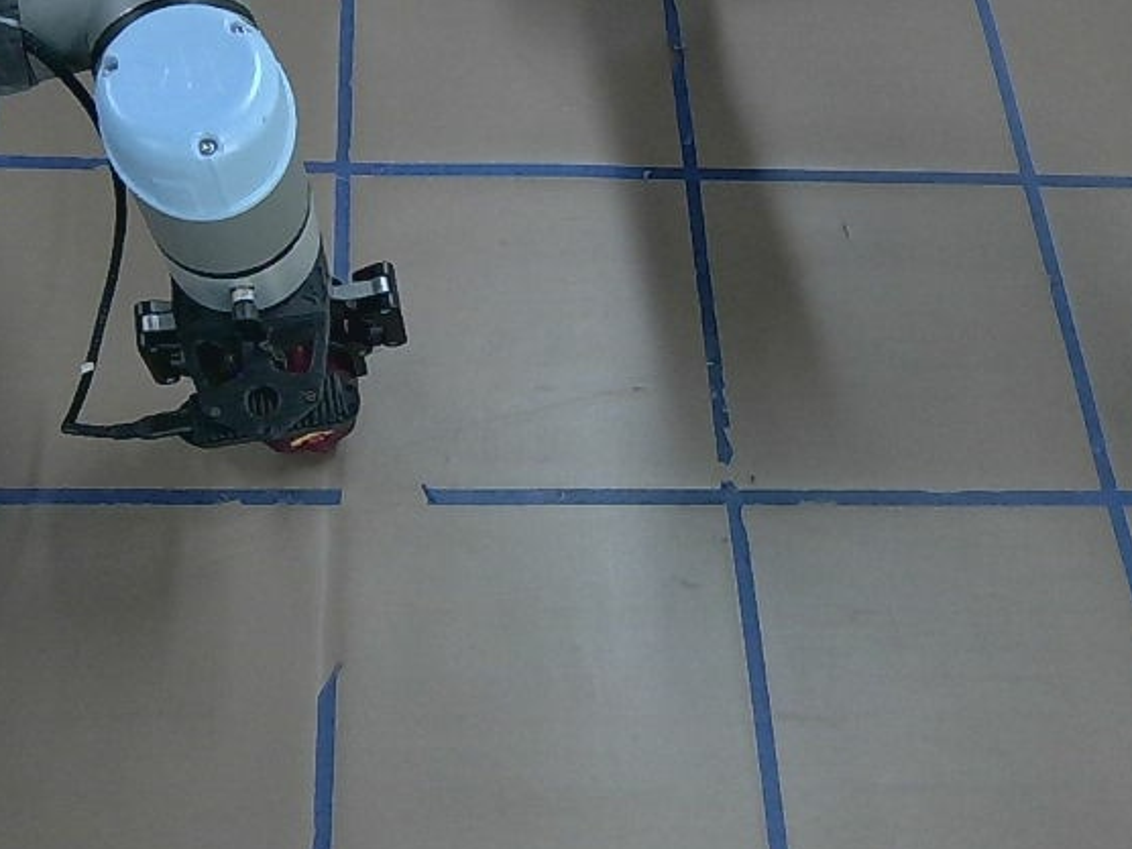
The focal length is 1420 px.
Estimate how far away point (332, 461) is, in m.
0.86
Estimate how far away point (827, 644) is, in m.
0.83
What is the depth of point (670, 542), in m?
0.85
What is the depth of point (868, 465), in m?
0.88
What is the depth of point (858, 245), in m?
0.96
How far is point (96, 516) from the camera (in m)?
0.84
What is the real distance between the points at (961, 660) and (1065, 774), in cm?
7.9
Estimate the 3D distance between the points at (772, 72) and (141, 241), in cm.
46.7
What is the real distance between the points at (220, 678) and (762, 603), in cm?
31.6
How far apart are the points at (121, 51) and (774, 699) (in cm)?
51.3
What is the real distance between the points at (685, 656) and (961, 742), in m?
0.16
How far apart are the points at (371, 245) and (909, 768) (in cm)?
45.4
